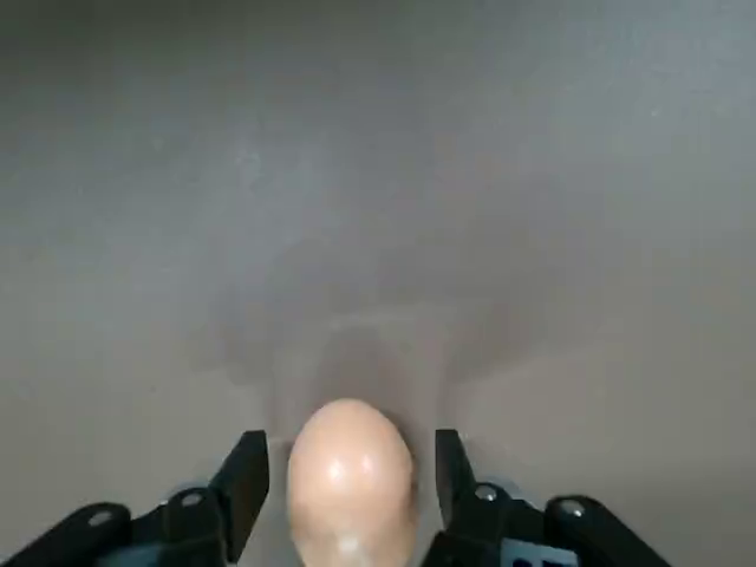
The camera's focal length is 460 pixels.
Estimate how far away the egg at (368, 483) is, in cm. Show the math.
Physical size ≈ 3.8 cm
Endpoints: (288, 483), (412, 483)
Size in pixels = 412 - 288 = 124 px
Depth = focal length × physical size / size in pixels = 460 × 3.8 / 124 = 14.1 cm
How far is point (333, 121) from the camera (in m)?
0.181
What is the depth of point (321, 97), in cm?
18.2
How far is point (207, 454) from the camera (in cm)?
17.0
